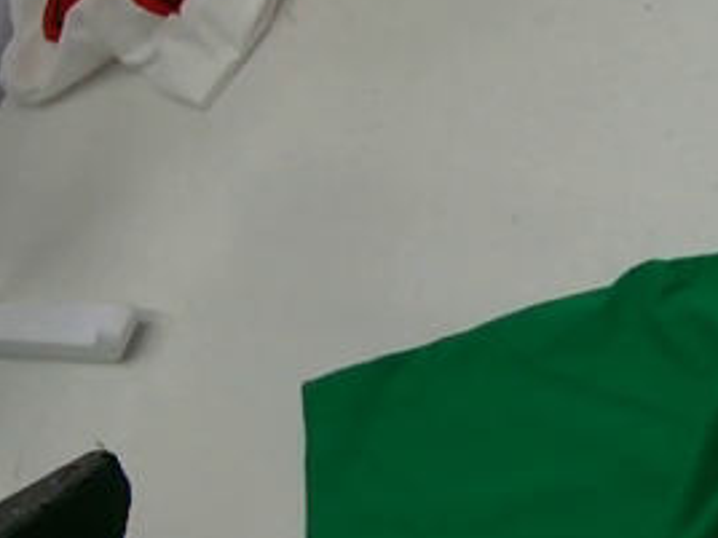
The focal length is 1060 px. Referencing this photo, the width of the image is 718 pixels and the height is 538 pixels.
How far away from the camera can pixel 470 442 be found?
47.1cm

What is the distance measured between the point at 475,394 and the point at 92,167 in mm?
409

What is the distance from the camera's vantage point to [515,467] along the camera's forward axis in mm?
451

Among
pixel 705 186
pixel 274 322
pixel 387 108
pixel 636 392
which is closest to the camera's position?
pixel 636 392

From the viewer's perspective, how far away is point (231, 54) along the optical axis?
0.74 metres

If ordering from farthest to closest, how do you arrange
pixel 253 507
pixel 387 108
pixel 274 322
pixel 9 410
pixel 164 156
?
pixel 164 156 → pixel 9 410 → pixel 387 108 → pixel 274 322 → pixel 253 507

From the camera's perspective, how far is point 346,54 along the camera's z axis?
680mm

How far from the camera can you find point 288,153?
661 mm

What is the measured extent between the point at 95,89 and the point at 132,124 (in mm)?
78

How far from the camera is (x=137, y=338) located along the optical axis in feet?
2.13

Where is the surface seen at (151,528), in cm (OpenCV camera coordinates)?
(-10.8, 13.6, 55.5)

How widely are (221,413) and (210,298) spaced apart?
8.3 centimetres

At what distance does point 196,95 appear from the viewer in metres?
0.74

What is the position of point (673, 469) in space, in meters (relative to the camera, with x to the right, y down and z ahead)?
(0.125, 0.080, 0.408)

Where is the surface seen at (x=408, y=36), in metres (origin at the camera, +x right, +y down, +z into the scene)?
(0.031, -0.143, 0.656)

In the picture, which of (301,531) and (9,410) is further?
(9,410)

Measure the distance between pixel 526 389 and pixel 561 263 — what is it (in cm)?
6.7

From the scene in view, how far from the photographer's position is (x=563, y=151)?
0.53 m

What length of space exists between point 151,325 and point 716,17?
1.203 ft

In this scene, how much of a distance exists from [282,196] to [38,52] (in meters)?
0.34

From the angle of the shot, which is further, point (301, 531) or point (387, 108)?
point (387, 108)

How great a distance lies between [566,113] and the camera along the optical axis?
54.6 cm

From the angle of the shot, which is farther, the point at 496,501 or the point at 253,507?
the point at 253,507
